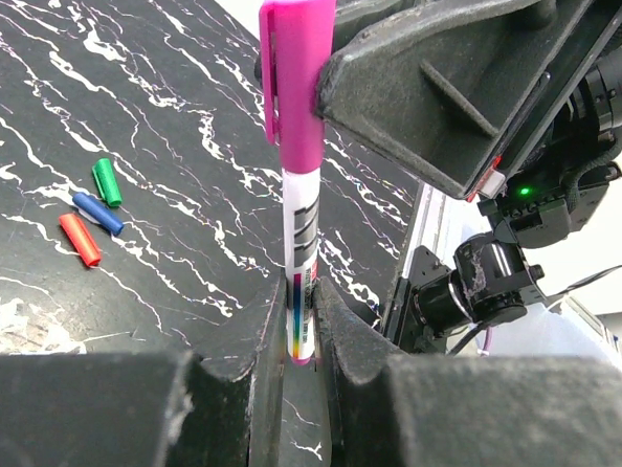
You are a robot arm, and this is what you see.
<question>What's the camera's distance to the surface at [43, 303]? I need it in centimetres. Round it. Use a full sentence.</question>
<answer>From the viewpoint of this photo, the surface at [43, 303] is 27 cm away.</answer>
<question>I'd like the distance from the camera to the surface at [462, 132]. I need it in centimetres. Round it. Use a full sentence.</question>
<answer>The z-distance from the camera to the surface at [462, 132] is 14 cm.</answer>
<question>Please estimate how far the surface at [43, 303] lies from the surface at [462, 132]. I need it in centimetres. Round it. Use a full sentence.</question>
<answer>The segment joining the surface at [43, 303] and the surface at [462, 132] has a length of 28 cm.</answer>
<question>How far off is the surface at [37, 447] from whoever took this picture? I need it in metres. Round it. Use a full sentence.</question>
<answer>The depth of the surface at [37, 447] is 0.03 m.</answer>
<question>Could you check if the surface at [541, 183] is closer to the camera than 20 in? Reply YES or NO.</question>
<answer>YES</answer>
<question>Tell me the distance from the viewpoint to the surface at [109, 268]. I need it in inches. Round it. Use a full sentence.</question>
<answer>The distance between the lens and the surface at [109, 268] is 12 in.</answer>
